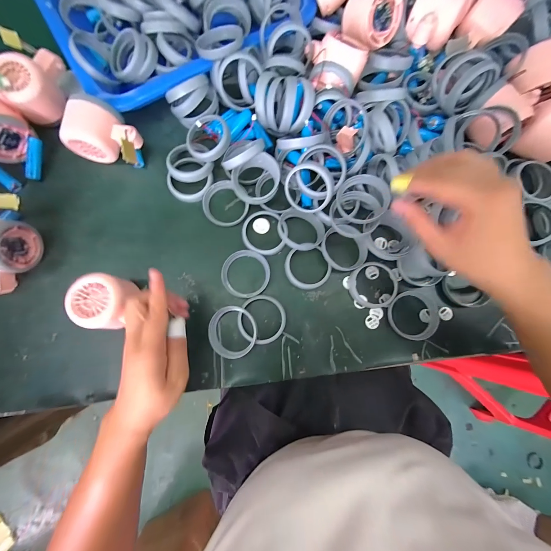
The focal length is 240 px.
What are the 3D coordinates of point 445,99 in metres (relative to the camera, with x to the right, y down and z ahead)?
(0.213, -0.220, 0.306)

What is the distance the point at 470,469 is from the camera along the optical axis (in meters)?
1.003

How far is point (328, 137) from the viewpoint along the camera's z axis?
1.023ft

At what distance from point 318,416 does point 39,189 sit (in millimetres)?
480

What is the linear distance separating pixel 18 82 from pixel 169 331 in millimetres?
343

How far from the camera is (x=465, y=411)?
3.327ft

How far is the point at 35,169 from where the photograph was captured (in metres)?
0.315

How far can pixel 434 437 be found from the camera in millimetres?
329

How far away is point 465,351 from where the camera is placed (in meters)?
0.318

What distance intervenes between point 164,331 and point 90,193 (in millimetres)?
233

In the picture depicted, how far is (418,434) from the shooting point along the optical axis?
0.318 metres

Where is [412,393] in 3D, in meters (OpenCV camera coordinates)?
(0.184, 0.158, 0.328)

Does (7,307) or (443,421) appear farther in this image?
(443,421)

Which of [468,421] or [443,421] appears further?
[468,421]

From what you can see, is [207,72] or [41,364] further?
[207,72]

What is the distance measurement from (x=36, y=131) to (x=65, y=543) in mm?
455

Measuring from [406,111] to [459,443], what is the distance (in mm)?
1304

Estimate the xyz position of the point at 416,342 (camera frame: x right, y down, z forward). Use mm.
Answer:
(172, 82, 300)

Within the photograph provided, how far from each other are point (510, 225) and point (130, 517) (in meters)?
0.433

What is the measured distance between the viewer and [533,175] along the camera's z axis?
1.079 feet

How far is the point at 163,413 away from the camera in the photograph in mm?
225

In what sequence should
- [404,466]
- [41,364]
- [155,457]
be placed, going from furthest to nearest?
[155,457], [41,364], [404,466]

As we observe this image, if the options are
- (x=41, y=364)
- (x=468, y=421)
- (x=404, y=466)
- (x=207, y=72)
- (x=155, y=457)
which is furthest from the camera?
(x=468, y=421)
